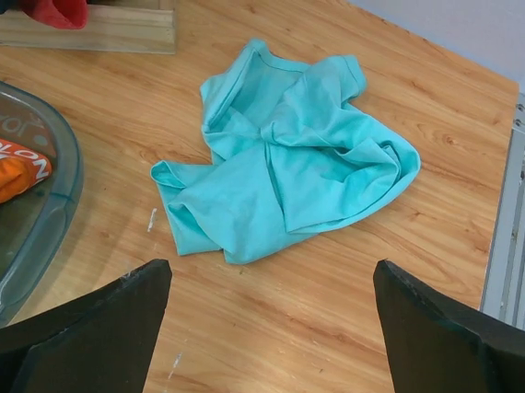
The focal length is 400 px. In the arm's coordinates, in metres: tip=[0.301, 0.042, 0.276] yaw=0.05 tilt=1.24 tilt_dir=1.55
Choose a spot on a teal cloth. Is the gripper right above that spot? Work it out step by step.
Teal cloth: pixel (311, 166)
Going straight down, the gripper lands at: (227, 333)
Offset right in the image ≈ 0.078 m
Offset up in the image ≈ 0.172 m
Image right, in the arm's axes = (cos(yaw), sin(yaw)) = (cos(0.05), sin(0.05)) = (0.999, 0.050)
Image up, in the arm's axes = (-sin(yaw), cos(yaw)) = (-0.050, 0.999)
Move = offset right × image right + offset up × image up = 0.078 × (0.999, 0.050) + 0.172 × (-0.050, 0.999) = (0.069, 0.176) m
Target = tip + move = (0.301, 0.042) + (0.069, 0.176) = (0.370, 0.218) m
Distance to move = √(0.069² + 0.176²) = 0.189 m
Lined up (within 0.02 m)? 0.189 ≥ 0.02, so no
